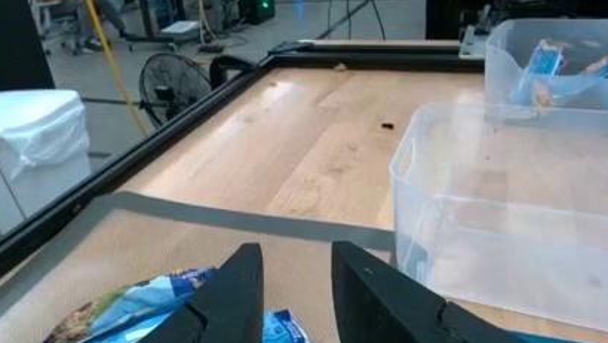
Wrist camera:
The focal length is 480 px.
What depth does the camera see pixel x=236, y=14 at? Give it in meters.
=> Approx. 4.412 meters
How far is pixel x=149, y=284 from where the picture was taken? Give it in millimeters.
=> Approx. 293 millimeters
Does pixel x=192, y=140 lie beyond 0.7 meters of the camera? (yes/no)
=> No
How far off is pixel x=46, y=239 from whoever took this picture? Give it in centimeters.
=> Approx. 39.9 centimeters
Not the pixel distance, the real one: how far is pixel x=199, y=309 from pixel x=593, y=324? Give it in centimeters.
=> Approx. 30.5 centimeters
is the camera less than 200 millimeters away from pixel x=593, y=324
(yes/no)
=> No
